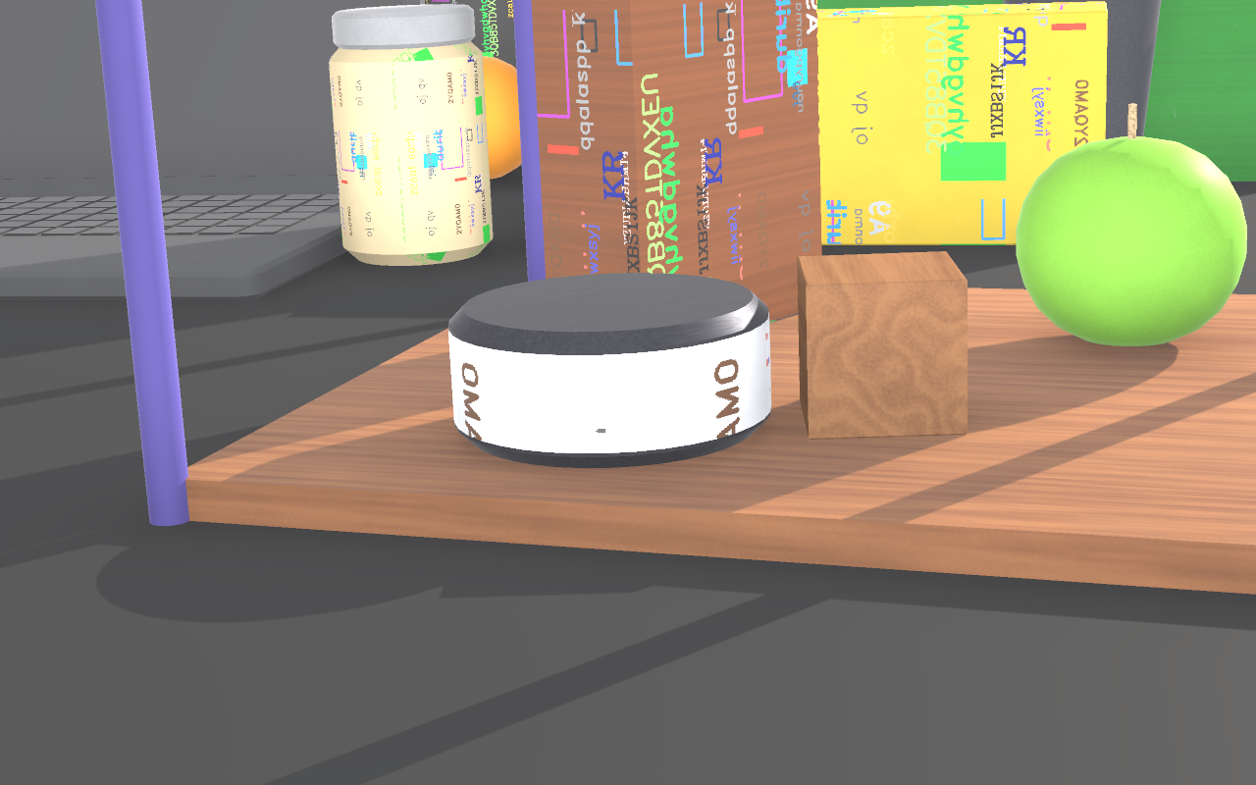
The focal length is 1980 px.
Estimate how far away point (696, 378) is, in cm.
49.3
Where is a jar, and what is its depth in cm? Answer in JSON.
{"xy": [410, 134], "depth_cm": 82.9}
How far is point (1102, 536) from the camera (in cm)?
43.1
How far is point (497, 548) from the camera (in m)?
0.474
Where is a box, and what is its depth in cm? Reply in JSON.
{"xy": [951, 115], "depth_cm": 82.9}
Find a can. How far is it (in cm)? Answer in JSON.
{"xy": [610, 369], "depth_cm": 48.7}
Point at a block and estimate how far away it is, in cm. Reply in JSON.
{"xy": [882, 345], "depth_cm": 50.8}
